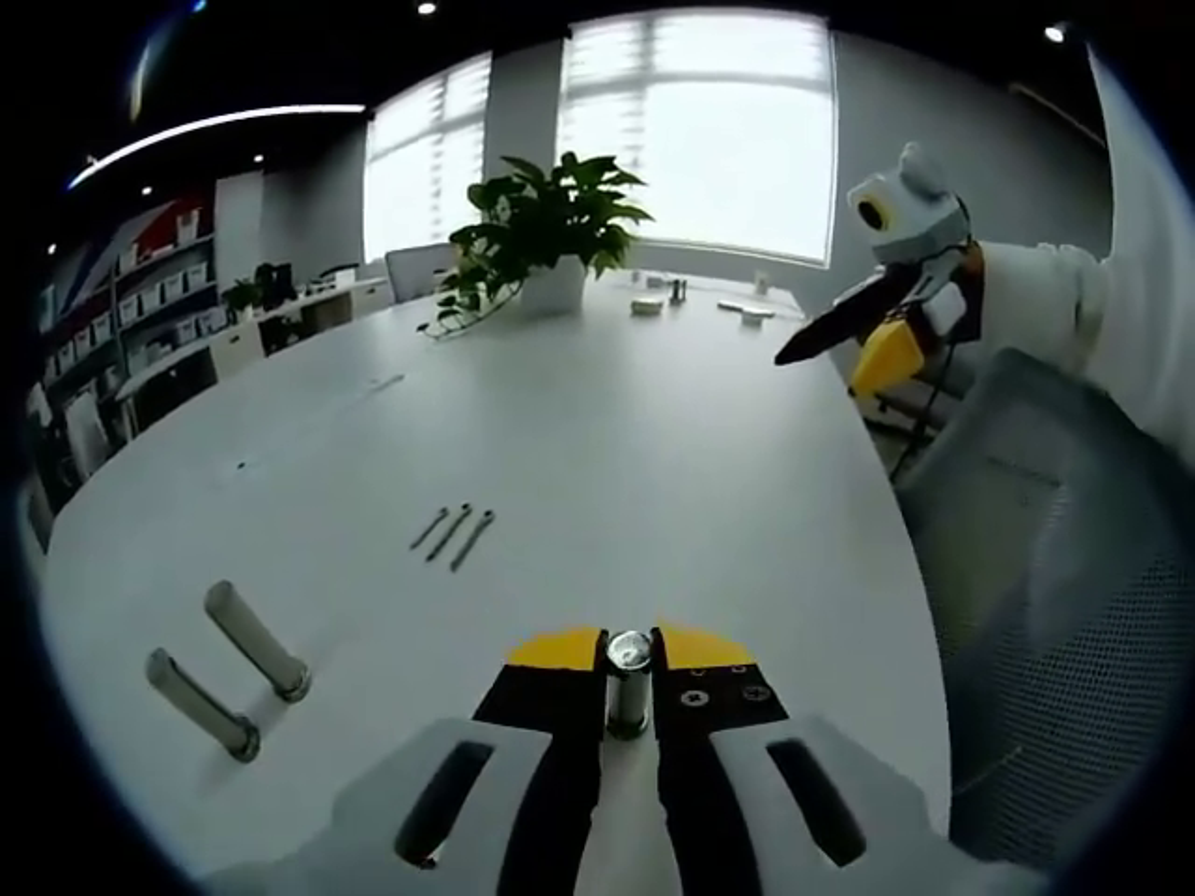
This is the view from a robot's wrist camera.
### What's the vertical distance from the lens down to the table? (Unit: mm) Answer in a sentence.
It's 163 millimetres up.

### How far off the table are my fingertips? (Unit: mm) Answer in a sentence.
I'd estimate 53 millimetres.

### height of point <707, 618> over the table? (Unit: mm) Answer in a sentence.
Its height is 0 millimetres.

